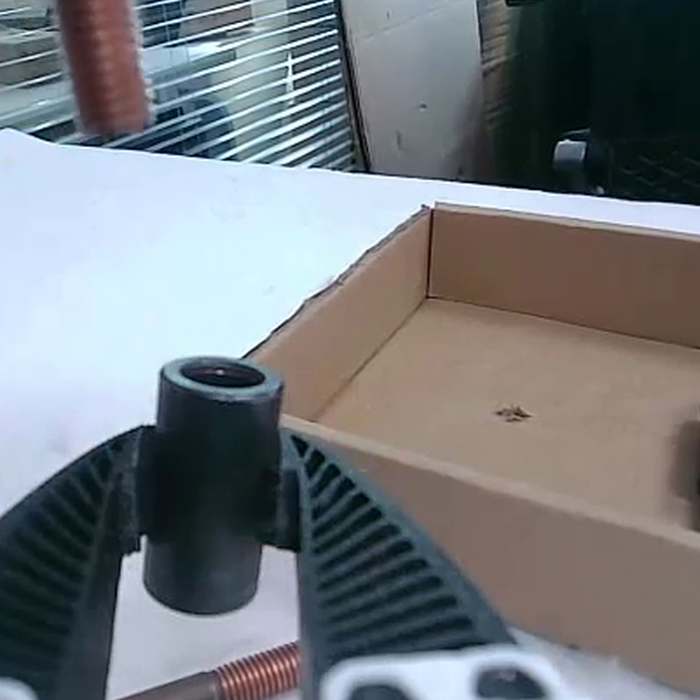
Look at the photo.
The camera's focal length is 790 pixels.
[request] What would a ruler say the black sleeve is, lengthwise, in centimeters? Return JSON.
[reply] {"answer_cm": 4.1}
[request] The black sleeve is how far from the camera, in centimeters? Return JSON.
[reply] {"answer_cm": 11.9}
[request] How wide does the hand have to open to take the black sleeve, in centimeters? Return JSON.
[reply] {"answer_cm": 2.4}
